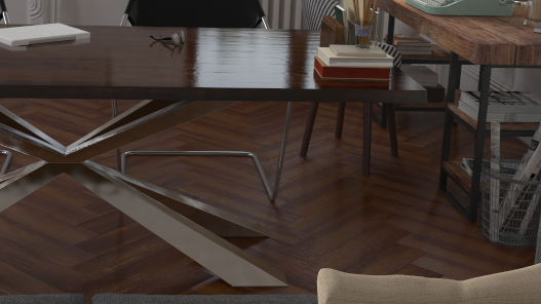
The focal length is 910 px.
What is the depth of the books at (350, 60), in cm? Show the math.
Opposite edges: (316, 55), (392, 58)
Real span ≈ 24.3 cm
Span in pixels = √((392 − 316)² + (58 − 55)²) = 76 px
Distance from the camera = focal length × real span / span in pixels = 910 × 24.3 / 76 = 291.0 cm
